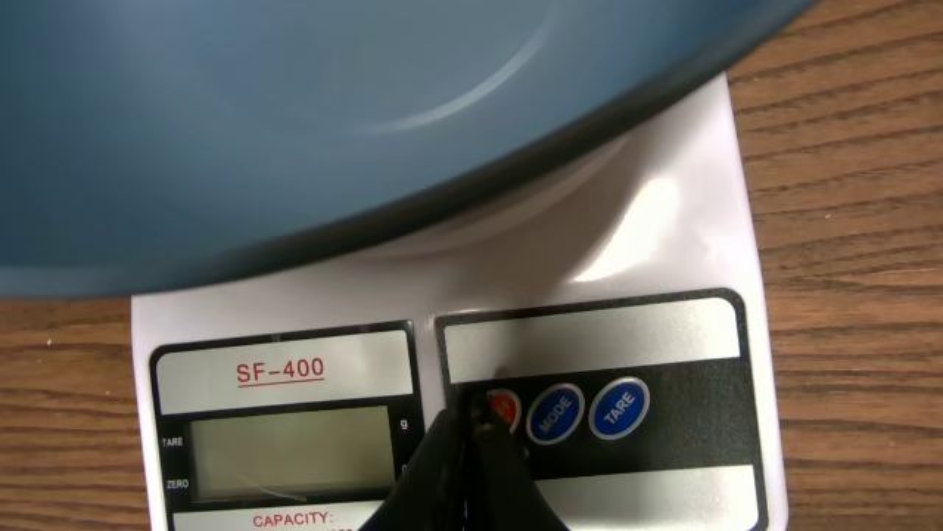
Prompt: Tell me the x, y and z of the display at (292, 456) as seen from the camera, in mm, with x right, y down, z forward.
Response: (-44, 46, 115)

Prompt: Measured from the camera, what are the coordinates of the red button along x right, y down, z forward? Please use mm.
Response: (7, 30, 109)

